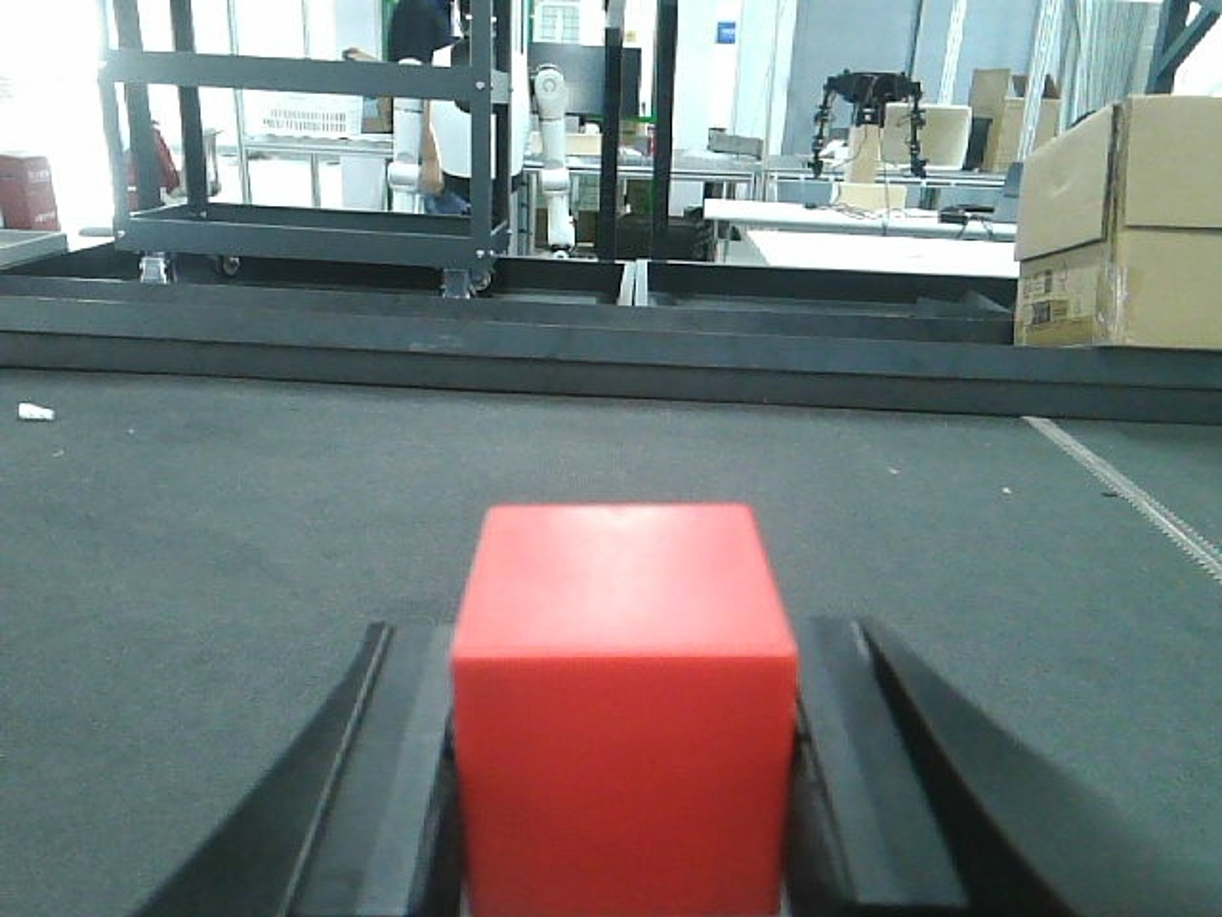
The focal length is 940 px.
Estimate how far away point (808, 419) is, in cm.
98.1
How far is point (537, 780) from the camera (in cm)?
9.1
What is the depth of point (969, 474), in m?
0.862
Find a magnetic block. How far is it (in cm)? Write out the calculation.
Location: (625, 705)
Edge pixels: (453, 709), (799, 709)
Apparent size = 799 - 453 = 346 px
True size ~ 3.1 cm
Depth = focal length * true size / apparent size = 940 * 3.1 / 346 = 8.4 cm
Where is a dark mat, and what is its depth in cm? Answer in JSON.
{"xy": [230, 535], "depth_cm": 69.7}
